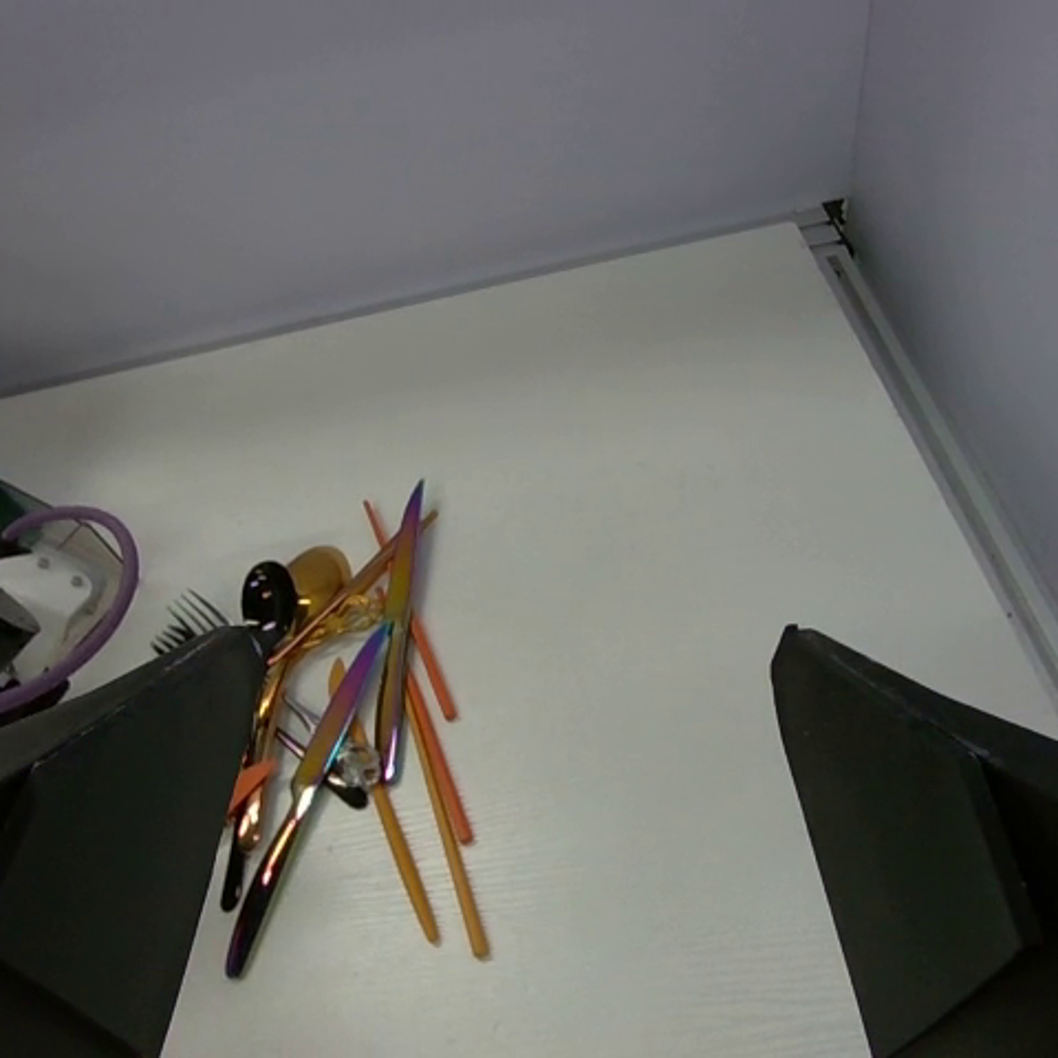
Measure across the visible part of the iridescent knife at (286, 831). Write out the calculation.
Physical size ≈ 20.0 cm
Endpoints: (226, 970), (371, 636)
Apparent size = √((371 − 226)² + (970 − 636)²) = 364 px
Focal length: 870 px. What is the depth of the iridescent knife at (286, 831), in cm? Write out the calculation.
Distance = focal length × physical size / apparent size = 870 × 20.0 / 364 = 47.8 cm
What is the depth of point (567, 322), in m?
0.722
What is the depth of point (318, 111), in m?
0.669
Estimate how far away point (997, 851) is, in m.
0.078
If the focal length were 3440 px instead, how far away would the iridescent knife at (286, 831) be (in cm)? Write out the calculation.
Distance = focal length × physical size / apparent size = 3440 × 20.0 / 364 = 189.0 cm
